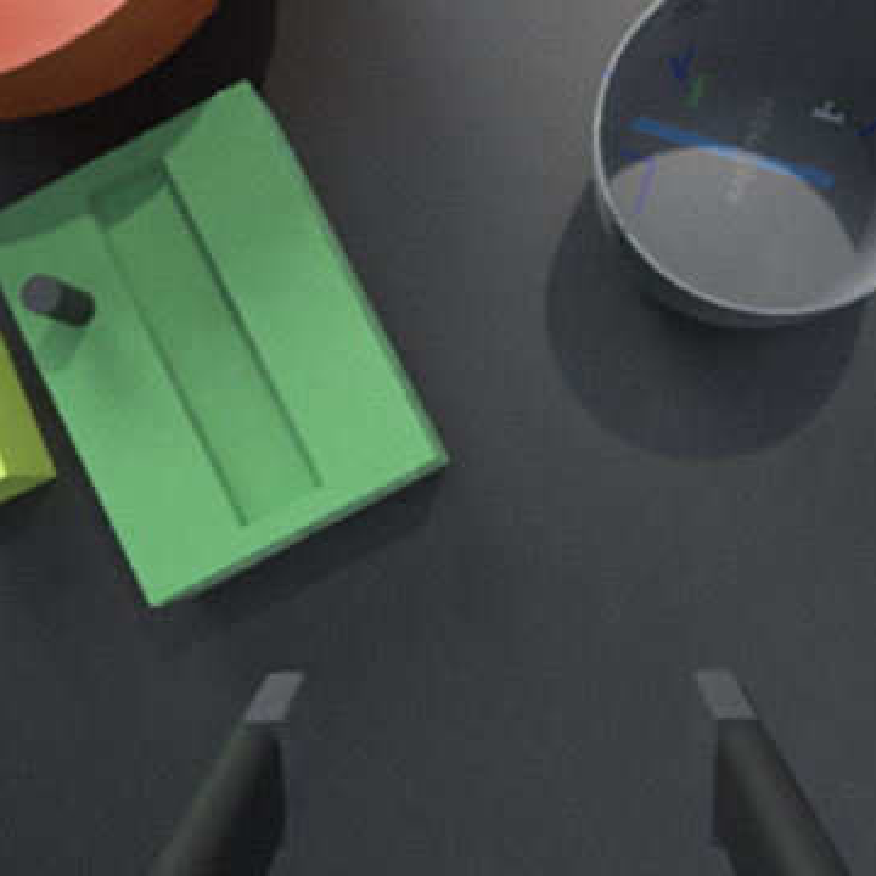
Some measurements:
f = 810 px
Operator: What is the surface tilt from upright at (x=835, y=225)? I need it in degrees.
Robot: 90
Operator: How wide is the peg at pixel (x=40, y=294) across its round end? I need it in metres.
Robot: 0.01
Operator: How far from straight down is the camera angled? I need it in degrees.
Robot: 9
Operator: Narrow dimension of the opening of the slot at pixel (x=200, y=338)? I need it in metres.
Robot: 0.03
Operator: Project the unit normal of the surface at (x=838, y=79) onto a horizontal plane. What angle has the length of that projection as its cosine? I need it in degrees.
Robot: 14
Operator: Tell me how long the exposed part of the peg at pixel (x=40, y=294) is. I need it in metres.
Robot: 0.02
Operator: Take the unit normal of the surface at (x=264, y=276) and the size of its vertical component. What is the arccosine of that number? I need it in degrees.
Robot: 0
